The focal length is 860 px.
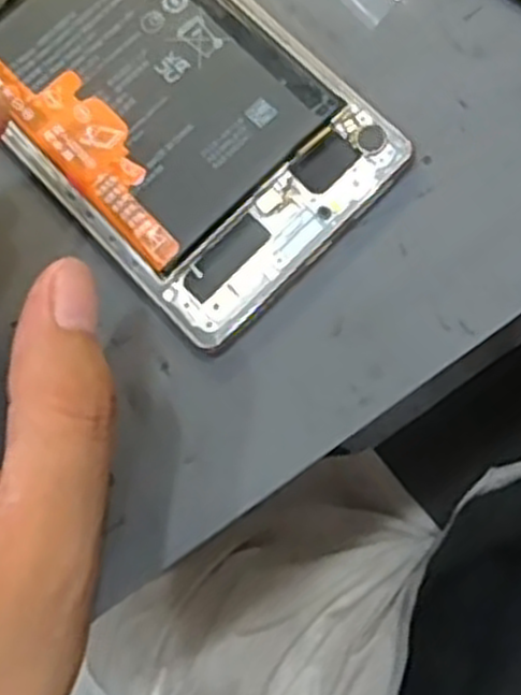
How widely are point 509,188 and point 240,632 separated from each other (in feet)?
1.07

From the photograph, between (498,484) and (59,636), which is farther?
(498,484)

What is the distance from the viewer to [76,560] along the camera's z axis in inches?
6.46

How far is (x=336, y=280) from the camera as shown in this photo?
21.0cm

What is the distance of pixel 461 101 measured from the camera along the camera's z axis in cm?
21.1

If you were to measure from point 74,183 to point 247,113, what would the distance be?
47mm

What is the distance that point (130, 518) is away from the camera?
0.691ft

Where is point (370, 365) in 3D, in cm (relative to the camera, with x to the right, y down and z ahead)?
(2.6, 0.4, 20.7)

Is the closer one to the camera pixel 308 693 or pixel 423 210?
pixel 423 210

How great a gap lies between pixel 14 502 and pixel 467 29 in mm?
156

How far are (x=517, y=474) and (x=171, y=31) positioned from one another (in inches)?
14.80

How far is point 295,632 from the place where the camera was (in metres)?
0.47

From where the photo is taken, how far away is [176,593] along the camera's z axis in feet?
1.61

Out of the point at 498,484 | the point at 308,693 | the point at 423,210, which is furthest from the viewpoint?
the point at 498,484

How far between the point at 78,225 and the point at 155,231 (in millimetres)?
21

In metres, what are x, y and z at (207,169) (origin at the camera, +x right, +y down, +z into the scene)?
(-0.013, -0.044, 0.210)

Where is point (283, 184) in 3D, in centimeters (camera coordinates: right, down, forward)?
(0.6, -4.1, 20.9)

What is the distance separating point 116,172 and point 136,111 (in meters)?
0.02

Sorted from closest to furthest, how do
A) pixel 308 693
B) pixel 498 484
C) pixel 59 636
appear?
pixel 59 636 → pixel 308 693 → pixel 498 484

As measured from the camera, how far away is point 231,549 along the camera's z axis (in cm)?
49.9

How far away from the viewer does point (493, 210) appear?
0.21 metres

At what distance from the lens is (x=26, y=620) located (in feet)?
0.53
